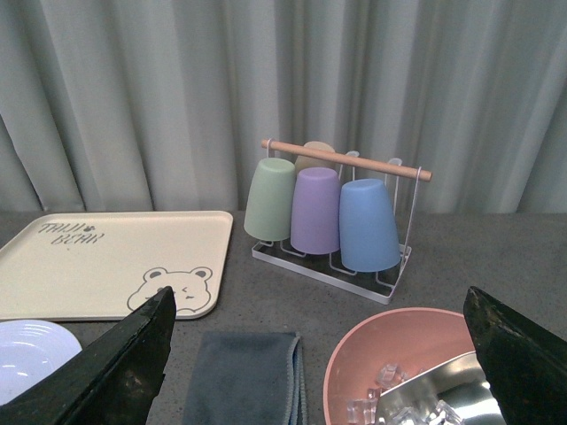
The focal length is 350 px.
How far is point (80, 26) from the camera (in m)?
0.537
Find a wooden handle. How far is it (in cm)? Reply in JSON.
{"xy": [399, 170], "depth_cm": 47.8}
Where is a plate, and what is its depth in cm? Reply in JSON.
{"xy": [36, 347], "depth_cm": 41.6}
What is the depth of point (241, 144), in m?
0.680
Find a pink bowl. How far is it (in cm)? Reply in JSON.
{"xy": [418, 338], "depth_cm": 35.3}
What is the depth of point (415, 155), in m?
0.695
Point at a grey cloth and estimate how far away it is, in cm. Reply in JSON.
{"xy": [246, 380], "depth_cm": 38.4}
